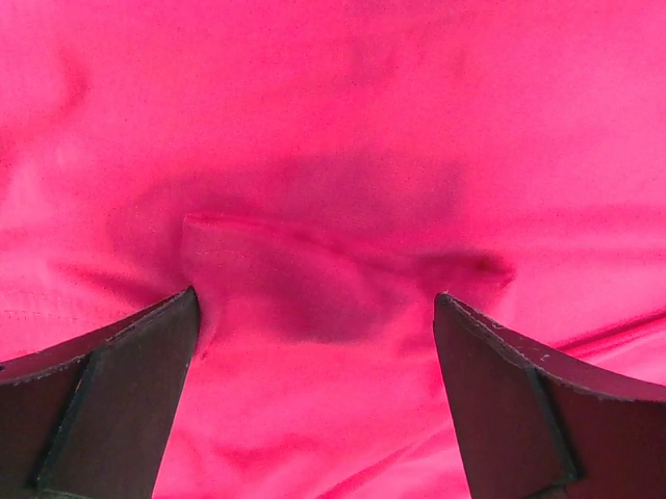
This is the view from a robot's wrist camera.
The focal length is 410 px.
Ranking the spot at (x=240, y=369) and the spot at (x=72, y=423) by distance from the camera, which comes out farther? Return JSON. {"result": "spot at (x=240, y=369)"}
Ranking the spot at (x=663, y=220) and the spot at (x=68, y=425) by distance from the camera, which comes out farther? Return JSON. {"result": "spot at (x=663, y=220)"}
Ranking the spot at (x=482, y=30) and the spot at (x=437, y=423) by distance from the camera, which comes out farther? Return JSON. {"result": "spot at (x=437, y=423)"}
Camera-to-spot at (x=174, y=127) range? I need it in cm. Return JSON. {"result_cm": 12.1}
